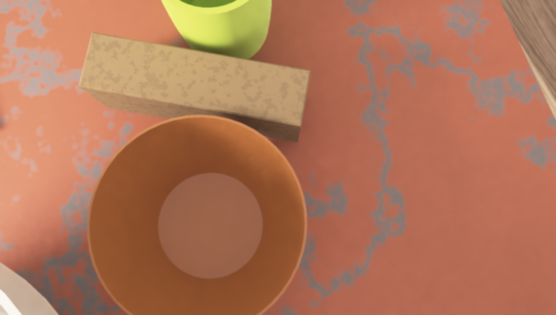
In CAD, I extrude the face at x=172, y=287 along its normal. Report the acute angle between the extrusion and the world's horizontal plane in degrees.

32°.

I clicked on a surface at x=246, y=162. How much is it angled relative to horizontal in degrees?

60°.

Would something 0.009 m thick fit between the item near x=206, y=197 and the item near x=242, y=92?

Nope.

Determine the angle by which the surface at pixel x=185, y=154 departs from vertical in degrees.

30°.

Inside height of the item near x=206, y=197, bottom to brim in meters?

0.049 m.

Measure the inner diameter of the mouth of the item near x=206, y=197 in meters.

0.102 m.

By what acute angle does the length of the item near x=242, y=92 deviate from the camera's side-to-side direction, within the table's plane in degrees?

10°.

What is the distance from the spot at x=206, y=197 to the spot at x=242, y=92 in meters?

0.068 m.

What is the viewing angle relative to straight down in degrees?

9°.

